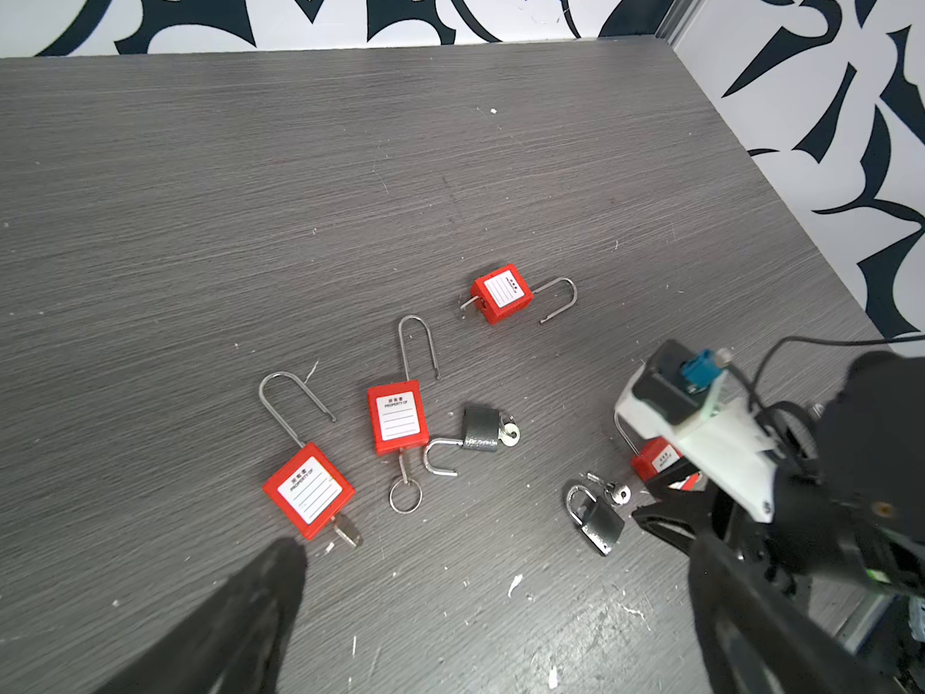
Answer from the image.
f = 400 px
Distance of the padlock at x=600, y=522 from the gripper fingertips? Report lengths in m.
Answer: Roughly 0.256 meters.
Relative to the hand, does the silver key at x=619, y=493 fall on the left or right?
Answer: Right.
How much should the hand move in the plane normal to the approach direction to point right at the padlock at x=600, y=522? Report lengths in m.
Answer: 0.090 meters to the right, then 0.180 meters down.
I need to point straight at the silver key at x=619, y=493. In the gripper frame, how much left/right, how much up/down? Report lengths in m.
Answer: 0.114 meters to the right, then 0.179 meters down.
